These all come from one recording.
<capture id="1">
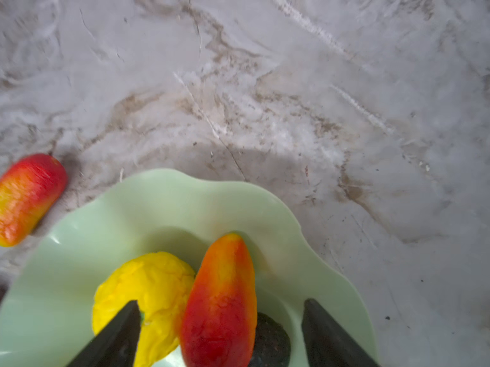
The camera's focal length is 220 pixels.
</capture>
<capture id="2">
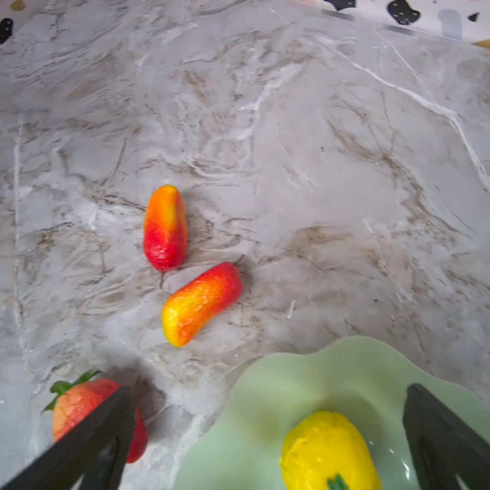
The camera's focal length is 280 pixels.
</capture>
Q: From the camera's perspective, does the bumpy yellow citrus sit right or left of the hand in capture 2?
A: right
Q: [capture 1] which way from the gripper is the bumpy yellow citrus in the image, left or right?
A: left
